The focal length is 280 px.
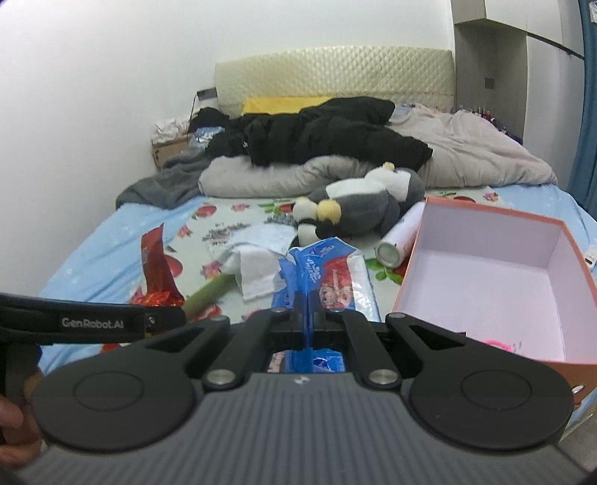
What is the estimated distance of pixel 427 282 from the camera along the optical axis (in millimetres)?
455

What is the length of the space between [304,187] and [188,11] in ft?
6.647

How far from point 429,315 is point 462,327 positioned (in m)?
0.059

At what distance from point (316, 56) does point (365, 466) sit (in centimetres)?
211.3

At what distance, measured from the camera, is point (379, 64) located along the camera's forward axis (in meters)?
1.662

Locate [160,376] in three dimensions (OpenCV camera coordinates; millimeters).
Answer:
(-35, 36, 55)

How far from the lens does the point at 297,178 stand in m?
0.797

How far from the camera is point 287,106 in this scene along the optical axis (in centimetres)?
173.7

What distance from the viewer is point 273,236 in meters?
0.539

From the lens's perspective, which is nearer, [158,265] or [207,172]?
[158,265]

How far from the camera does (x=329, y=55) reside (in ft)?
5.540

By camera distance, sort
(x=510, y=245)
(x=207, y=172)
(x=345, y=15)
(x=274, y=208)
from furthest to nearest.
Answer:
(x=345, y=15), (x=207, y=172), (x=274, y=208), (x=510, y=245)

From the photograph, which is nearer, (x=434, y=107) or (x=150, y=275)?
(x=150, y=275)

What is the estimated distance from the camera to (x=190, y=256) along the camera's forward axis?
596 millimetres

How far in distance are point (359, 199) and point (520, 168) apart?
2.229ft

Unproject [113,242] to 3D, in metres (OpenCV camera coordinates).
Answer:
(-0.561, 0.031, 0.681)

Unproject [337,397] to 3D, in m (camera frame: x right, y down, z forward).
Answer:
(0.008, 0.037, 0.054)

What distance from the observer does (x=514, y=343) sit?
30.3 centimetres

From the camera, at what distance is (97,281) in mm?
531

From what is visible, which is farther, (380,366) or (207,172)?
(207,172)

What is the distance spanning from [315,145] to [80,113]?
1.364 m

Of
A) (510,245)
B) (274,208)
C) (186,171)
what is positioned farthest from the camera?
(186,171)

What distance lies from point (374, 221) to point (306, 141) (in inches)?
15.31
